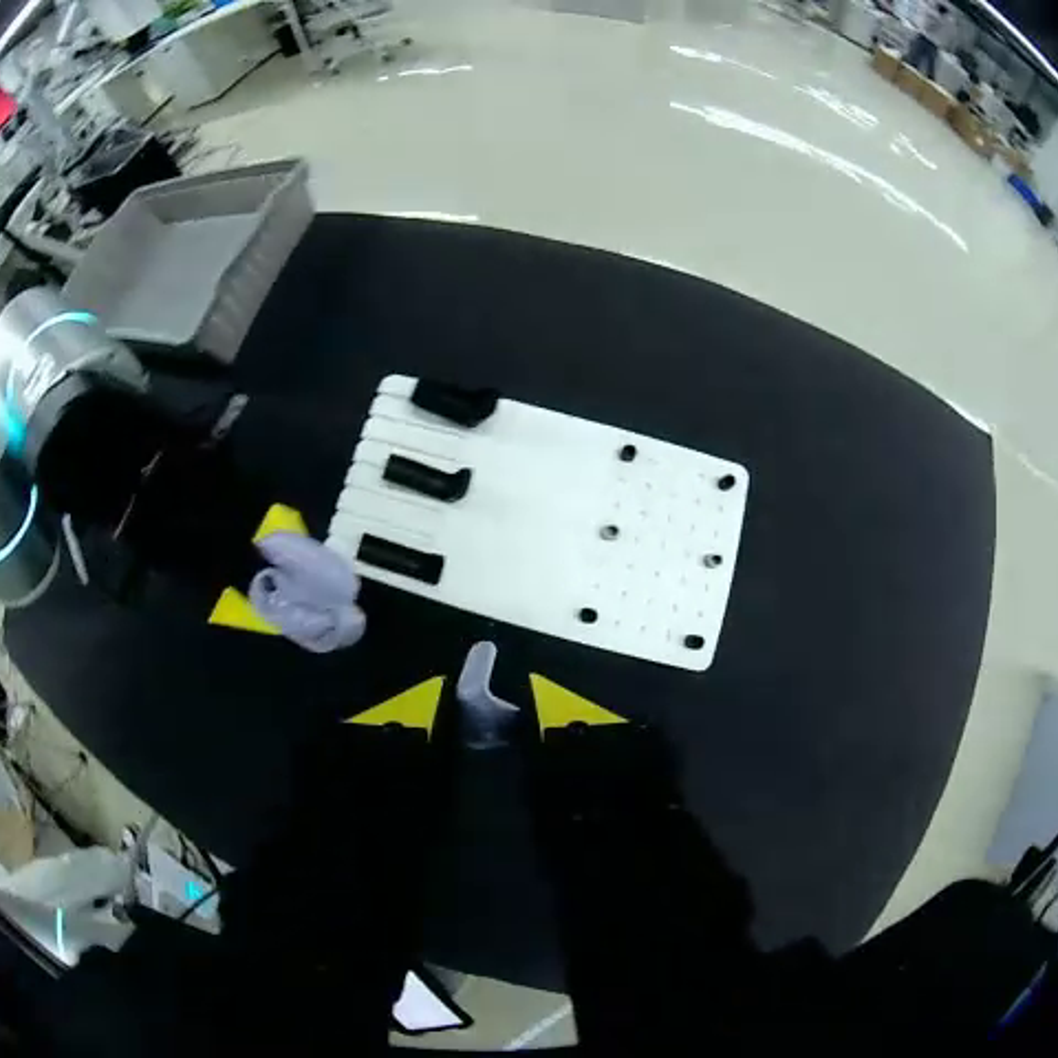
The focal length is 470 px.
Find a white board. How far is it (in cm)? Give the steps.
Pixel: (565, 530)
Endpoints: (513, 622), (570, 418)
Span in the image = sqrt((570 - 513)^2 + (622 - 418)^2) = 212 px
Actual span: about 15.4 cm
Distance = focal length * actual span / span in the image = 470 * 15.4 / 212 = 34.1 cm
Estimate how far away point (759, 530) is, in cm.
32.1
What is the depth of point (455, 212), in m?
0.469
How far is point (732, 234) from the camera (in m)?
0.414
